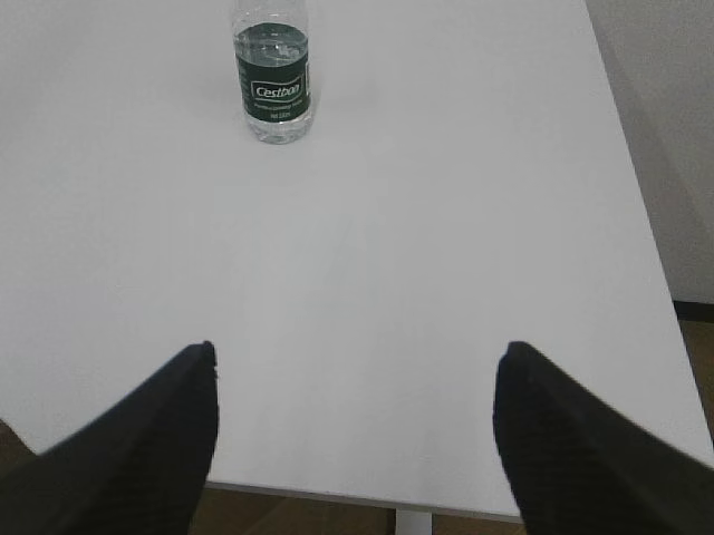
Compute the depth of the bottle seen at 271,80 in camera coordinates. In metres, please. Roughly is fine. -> 0.45 m.
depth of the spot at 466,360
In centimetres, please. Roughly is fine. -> 37 cm.
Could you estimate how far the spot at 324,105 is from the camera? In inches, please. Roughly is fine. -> 21 in.
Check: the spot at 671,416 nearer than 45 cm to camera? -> Yes.
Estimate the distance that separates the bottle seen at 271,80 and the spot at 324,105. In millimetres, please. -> 104 mm.
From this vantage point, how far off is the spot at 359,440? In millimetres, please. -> 340 mm.
